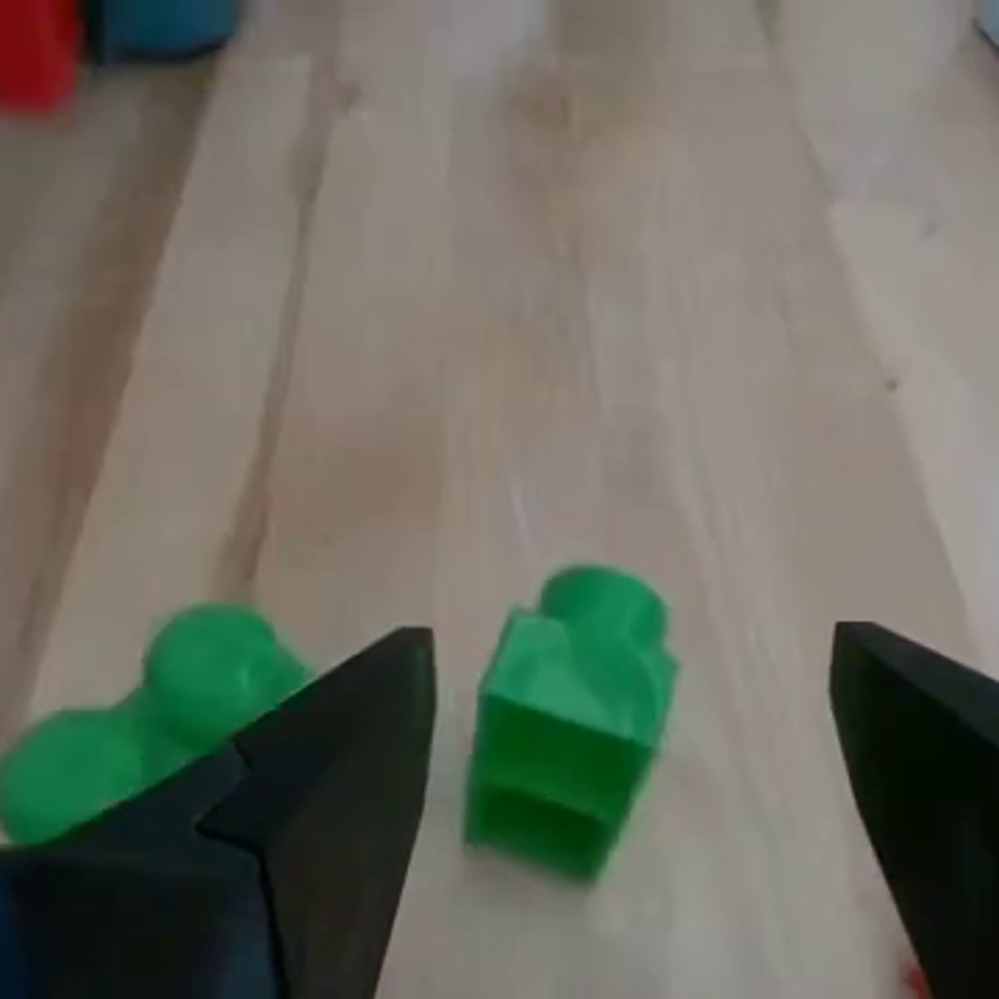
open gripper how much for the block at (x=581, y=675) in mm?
Roughly 31 mm
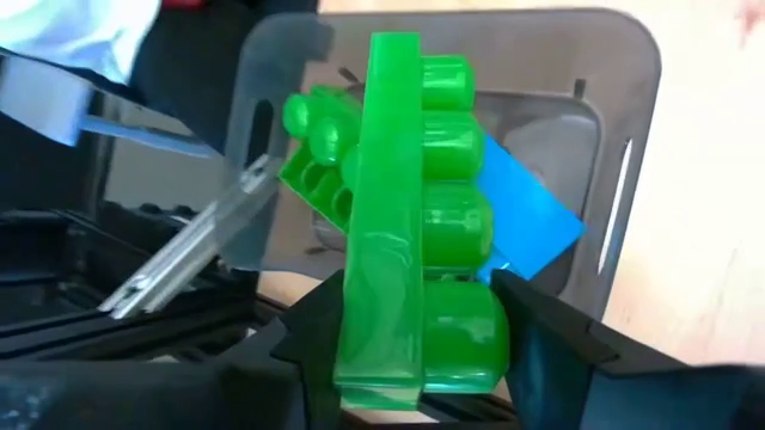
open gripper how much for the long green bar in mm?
Roughly 19 mm
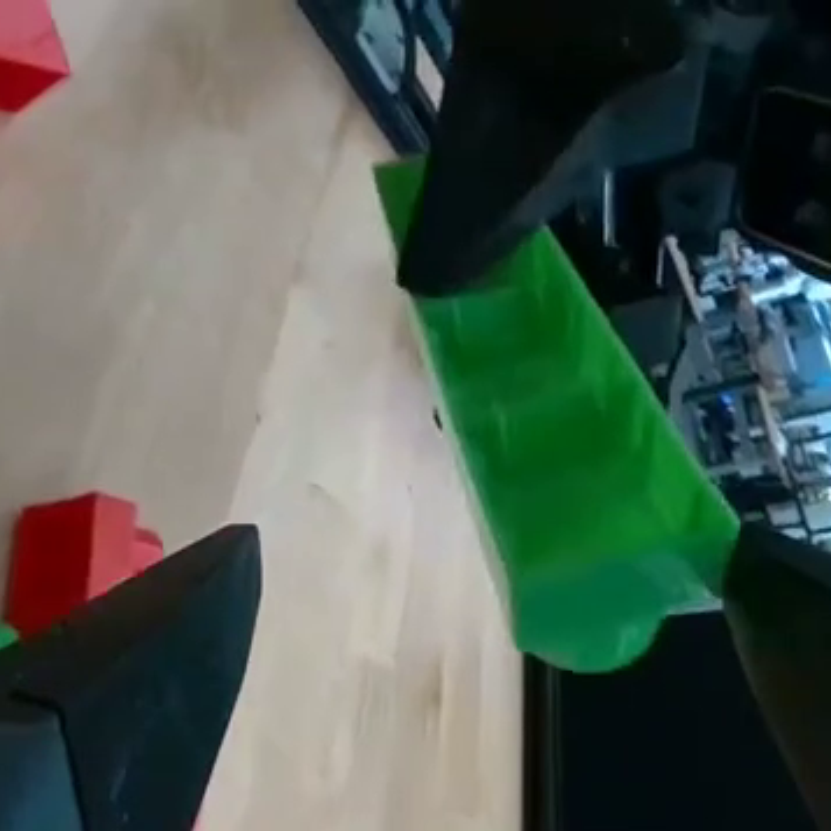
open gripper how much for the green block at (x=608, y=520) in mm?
Roughly 32 mm
